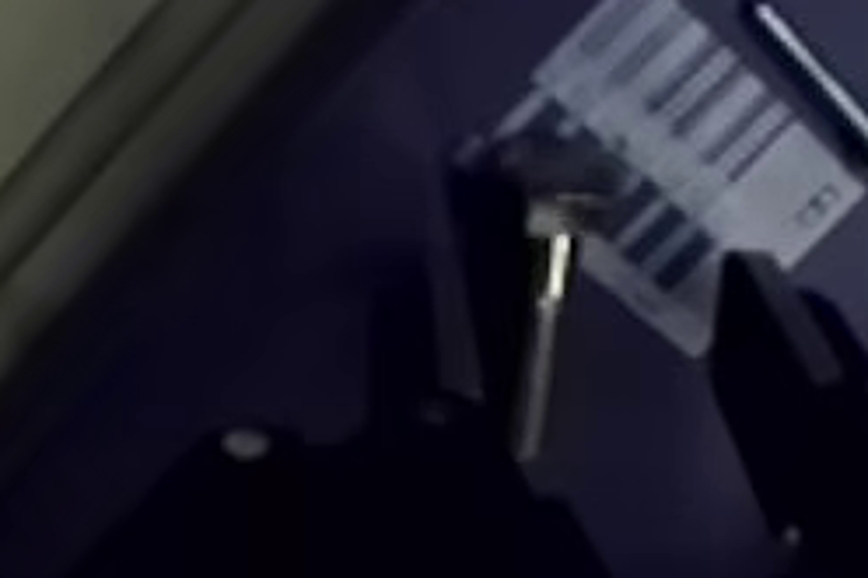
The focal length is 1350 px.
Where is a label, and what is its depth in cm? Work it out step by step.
Location: (642, 89)
Edge pixels: (583, 248), (753, 77)
Apparent span = sqrt((753 - 583)^2 + (248 - 77)^2) = 241 px
Real span ≈ 3.3 cm
Distance from the camera = focal length * real span / apparent span = 1350 * 3.3 / 241 = 18.5 cm
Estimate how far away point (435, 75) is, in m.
0.173
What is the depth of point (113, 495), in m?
0.196
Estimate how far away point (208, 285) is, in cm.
18.3
